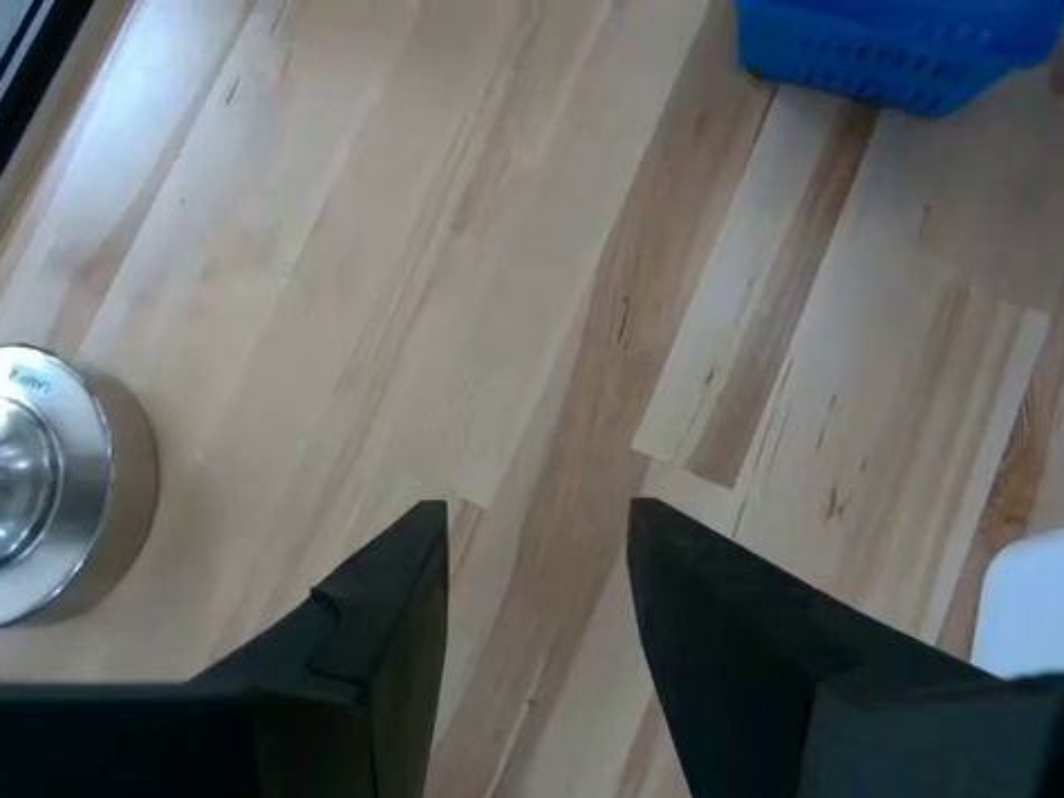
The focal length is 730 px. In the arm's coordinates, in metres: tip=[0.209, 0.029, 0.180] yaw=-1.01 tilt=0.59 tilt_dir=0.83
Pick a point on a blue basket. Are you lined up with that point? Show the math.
Blue basket: at (910, 54)
Going straight down, the gripper lands at: (591, 560)
Gap right in the image ≈ 0.119 m
Gap up in the image ≈ 0.171 m
Image right, in the arm's axes = (cos(yaw), sin(yaw)) = (cos(-1.01), sin(-1.01)) = (0.532, -0.847)
Image up, in the arm's axes = (-sin(yaw), cos(yaw)) = (0.847, 0.532)
Move = gap right × image right + gap up × image up = 0.119 × (0.532, -0.847) + 0.171 × (0.847, 0.532) = (0.208, -0.010) m
New position = tip + move = (0.209, 0.029) + (0.208, -0.010) = (0.417, 0.019) m
Distance to move = √(0.208² + (-0.010)²) = 0.208 m
Lined up (within 0.02 m)? 0.208 ≥ 0.02, so no
